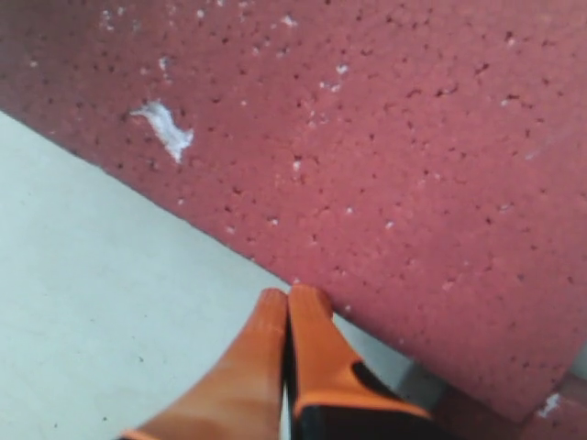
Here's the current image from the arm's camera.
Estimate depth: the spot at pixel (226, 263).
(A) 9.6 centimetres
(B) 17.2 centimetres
(B)
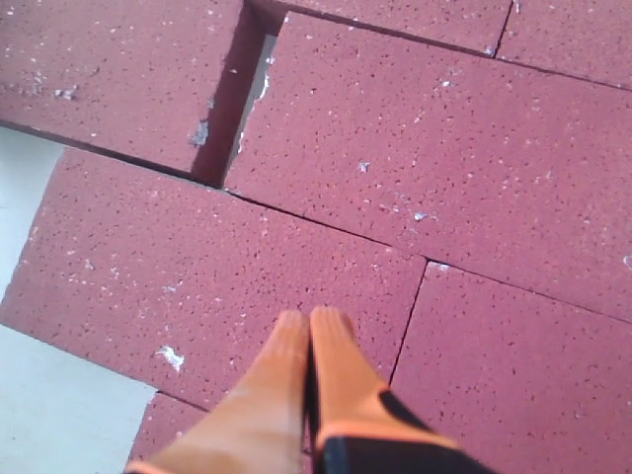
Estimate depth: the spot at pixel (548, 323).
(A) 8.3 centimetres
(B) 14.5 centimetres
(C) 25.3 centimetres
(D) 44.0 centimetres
(C)
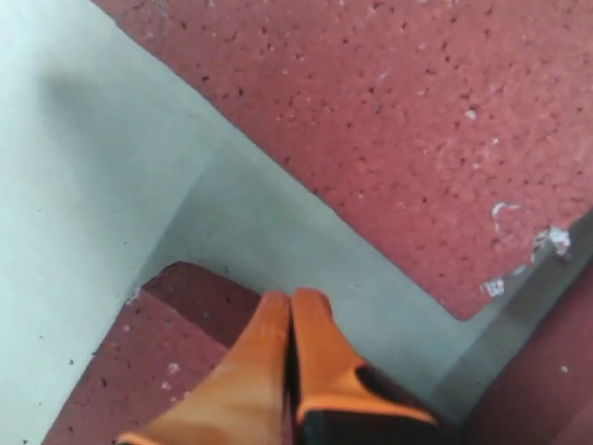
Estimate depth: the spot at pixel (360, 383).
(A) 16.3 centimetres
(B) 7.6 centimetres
(B)
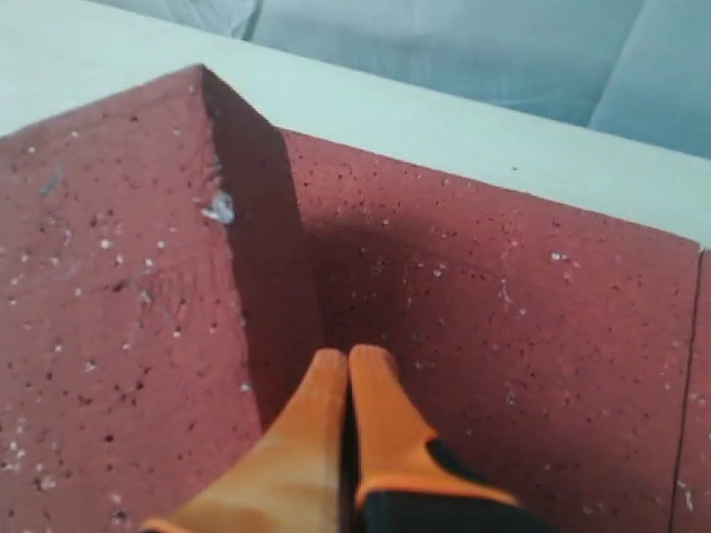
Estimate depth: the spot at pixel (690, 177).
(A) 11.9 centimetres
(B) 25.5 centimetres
(B)
